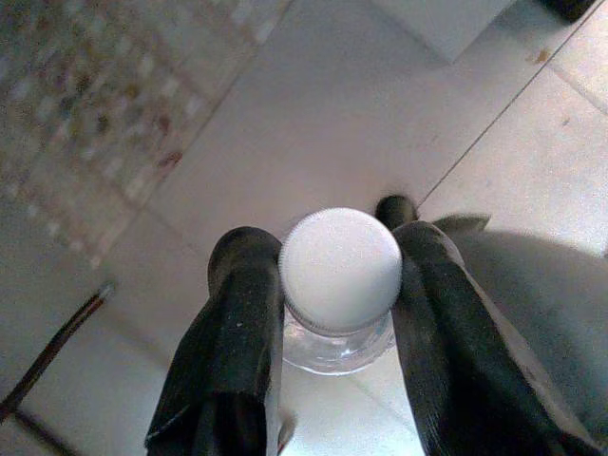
Quick one: depth of the white screw cap at [341, 269] (mm)? Digits only.

85

Depth reading at the spot at pixel [106, 166] (mm)? Digits only.

677

Depth to the spot at pixel [378, 302], please. [mm] Digits only.

84

Find the depth of the spot at pixel [93, 50]. [mm] Digits only.

647

closer one? the spot at pixel [321, 34] / the spot at pixel [117, 251]

spot at pixel [321, 34]

Checking: how far is the spot at pixel [350, 413] from my camera right now (mm)? Digits only.

691

